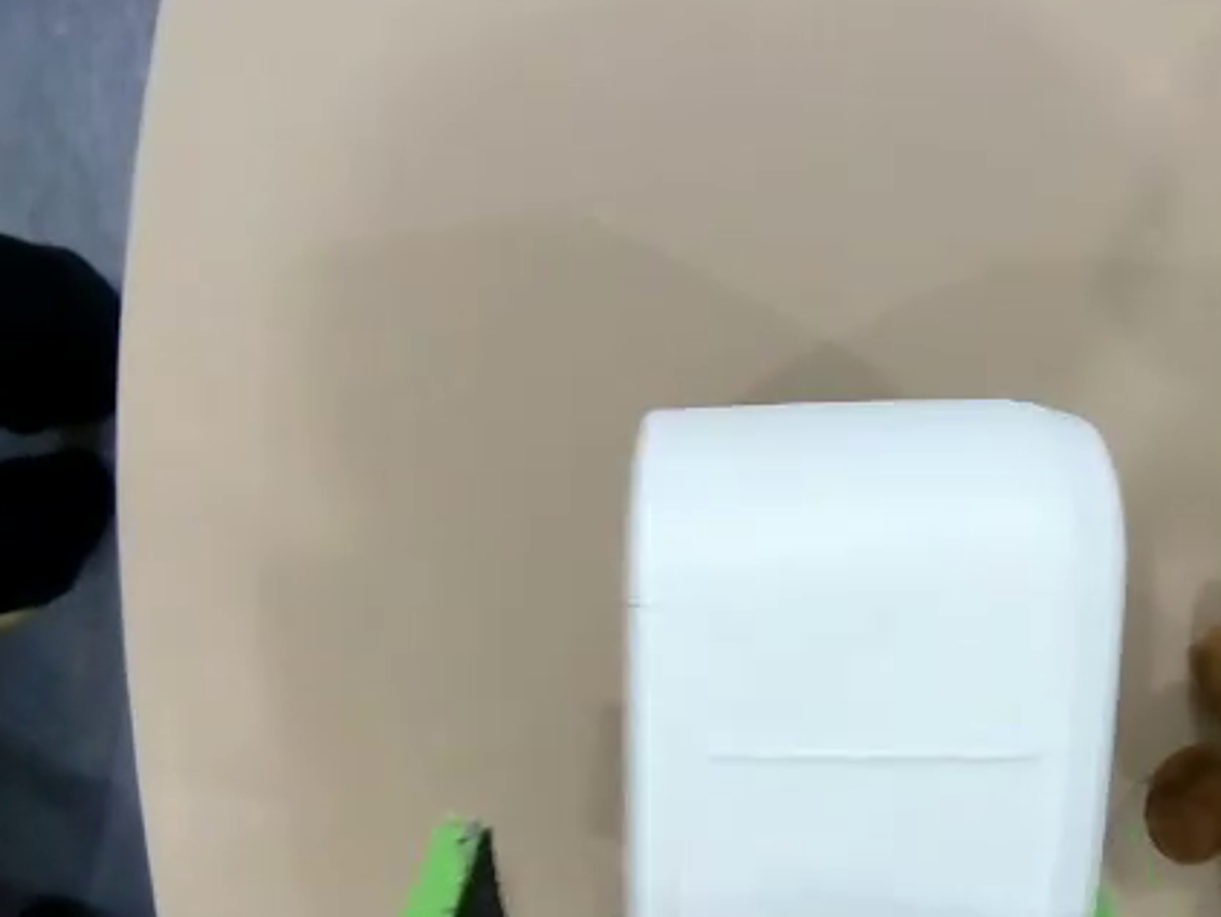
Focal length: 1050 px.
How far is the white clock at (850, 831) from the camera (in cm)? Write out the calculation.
Physical size ≈ 4.7 cm
Endpoints: (627, 816), (1101, 849)
Size in the image = √((1101 − 627)² + (849 − 816)²) = 475 px
Distance from the camera = focal length × physical size / size in the image = 1050 × 4.7 / 475 = 10.4 cm
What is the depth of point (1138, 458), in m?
0.168
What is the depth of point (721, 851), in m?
0.098
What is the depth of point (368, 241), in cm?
15.9
